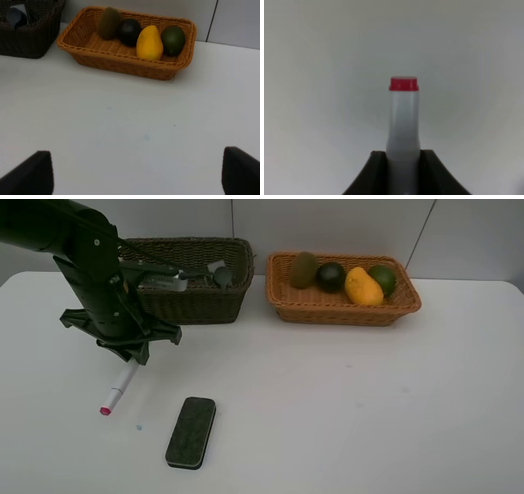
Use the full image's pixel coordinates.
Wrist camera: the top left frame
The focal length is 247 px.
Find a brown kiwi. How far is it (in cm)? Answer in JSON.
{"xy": [108, 22], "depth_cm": 62.2}
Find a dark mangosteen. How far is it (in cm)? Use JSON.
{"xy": [129, 31], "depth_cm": 60.4}
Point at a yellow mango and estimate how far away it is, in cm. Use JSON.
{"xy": [149, 42], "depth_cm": 55.9}
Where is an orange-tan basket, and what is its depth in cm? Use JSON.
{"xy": [121, 65], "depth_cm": 55.1}
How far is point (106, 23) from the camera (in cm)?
62.3
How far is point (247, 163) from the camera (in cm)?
10.9
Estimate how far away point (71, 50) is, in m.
0.54
